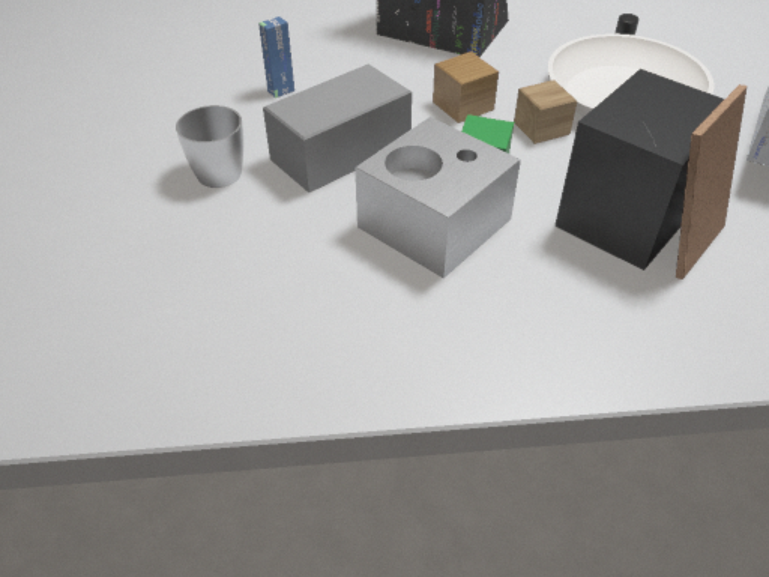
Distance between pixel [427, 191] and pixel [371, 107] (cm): 11.0
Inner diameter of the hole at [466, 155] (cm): 1.4
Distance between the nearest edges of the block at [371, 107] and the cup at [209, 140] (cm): 1.7
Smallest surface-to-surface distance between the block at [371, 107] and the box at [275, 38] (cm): 7.3
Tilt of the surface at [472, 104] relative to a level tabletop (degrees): 90
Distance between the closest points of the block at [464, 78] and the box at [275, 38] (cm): 12.4
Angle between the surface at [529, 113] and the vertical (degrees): 0
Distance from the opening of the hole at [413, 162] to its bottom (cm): 2.0
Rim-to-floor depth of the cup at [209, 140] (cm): 4.4
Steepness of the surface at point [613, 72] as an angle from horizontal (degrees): 1
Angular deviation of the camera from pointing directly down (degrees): 43
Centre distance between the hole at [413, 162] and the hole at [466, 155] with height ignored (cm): 3.7
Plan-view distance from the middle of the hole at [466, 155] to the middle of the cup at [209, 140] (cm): 19.3
